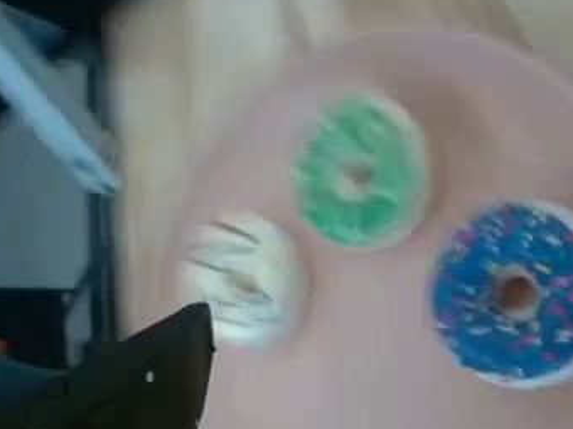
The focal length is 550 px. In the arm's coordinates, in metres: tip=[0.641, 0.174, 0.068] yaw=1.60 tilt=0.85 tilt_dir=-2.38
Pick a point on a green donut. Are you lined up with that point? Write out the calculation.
Green donut: at (361, 169)
Where the gripper would land, going straight down: (490, 333)
Error right in the picture ≈ -0.038 m
Error up in the picture ≈ 0.052 m
Picture right, in the arm's axes = (cos(yaw), sin(yaw)) = (cos(1.60), sin(1.60)) = (-0.029, 1.000)
Picture up, in the arm's axes = (-sin(yaw), cos(yaw)) = (-1.000, -0.029)
Move = error right · picture right + error up · picture up = -0.038 · (-0.029, 1.000) + 0.052 · (-1.000, -0.029) = (-0.051, -0.040) m
Goal = tip + move = (0.641, 0.174) + (-0.051, -0.040) = (0.590, 0.134) m
Distance to move = √((-0.051)² + (-0.040)²) = 0.065 m
Lined up (within 0.02 m)? 0.065 ≥ 0.02, so no
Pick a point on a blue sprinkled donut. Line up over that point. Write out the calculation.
Blue sprinkled donut: at (524, 266)
Where the gripper would land, going straight down: (490, 333)
Error right in the picture ≈ 0.010 m
Error up in the picture ≈ 0.016 m
Picture right, in the arm's axes = (cos(yaw), sin(yaw)) = (cos(1.60), sin(1.60)) = (-0.029, 1.000)
Picture up, in the arm's axes = (-sin(yaw), cos(yaw)) = (-1.000, -0.029)
Move = error right · picture right + error up · picture up = 0.010 · (-0.029, 1.000) + 0.016 · (-1.000, -0.029) = (-0.016, 0.010) m
Goal = tip + move = (0.641, 0.174) + (-0.016, 0.010) = (0.625, 0.184) m
Distance to move = √((-0.016)² + 0.010²) = 0.019 m
Already lined up (within 0.02 m)? 0.019 < 0.02, so yes
